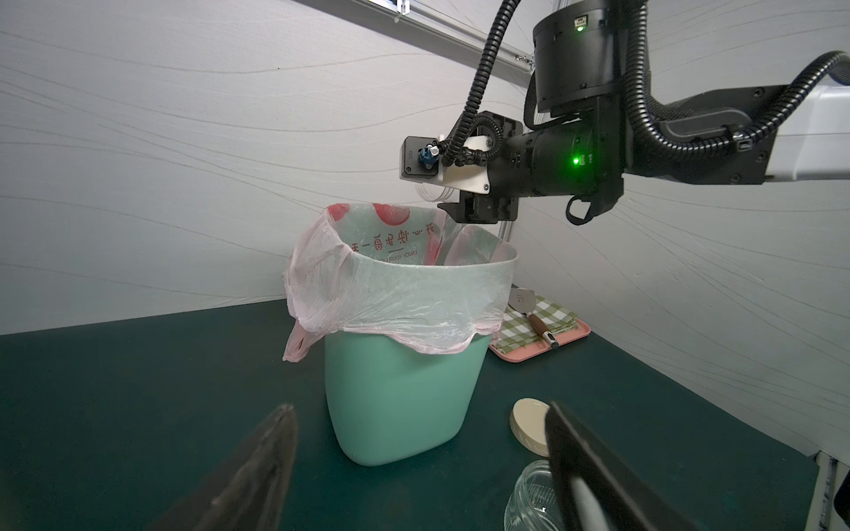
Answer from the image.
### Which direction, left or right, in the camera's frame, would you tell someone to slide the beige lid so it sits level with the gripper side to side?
left

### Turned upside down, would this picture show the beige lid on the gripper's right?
no

